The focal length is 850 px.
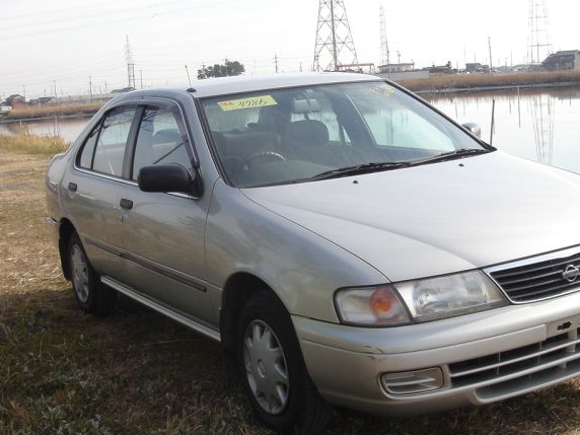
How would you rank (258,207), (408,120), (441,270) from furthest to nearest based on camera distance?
(408,120) → (258,207) → (441,270)

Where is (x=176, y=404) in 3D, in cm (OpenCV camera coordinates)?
(-57, 95, 434)

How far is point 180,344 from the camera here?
5363mm

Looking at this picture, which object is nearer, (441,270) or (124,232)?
(441,270)

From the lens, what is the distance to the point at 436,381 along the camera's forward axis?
3.22 m

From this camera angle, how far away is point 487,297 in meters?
3.26

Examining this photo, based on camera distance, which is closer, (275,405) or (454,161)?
(275,405)

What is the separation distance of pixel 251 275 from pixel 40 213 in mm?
8056

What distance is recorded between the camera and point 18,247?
8.99 meters

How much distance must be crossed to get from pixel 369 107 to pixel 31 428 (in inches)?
102

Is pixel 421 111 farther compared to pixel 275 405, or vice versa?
pixel 421 111

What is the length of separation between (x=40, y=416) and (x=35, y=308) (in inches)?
91.2

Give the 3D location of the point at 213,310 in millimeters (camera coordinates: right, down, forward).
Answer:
(-379, 462, 4236)

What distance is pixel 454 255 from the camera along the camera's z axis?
3326mm

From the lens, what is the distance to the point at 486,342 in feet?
10.5

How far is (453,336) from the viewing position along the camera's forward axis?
316cm

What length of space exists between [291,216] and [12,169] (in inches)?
619

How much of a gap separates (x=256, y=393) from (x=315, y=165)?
1.21 meters

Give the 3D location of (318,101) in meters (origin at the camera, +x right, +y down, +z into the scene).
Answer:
(0.17, -0.67, 4.92)

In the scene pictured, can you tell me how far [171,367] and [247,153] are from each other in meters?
1.38

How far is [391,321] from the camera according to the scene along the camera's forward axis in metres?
3.21

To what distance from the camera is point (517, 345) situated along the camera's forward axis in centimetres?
324

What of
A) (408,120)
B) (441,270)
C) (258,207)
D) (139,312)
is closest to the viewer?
(441,270)
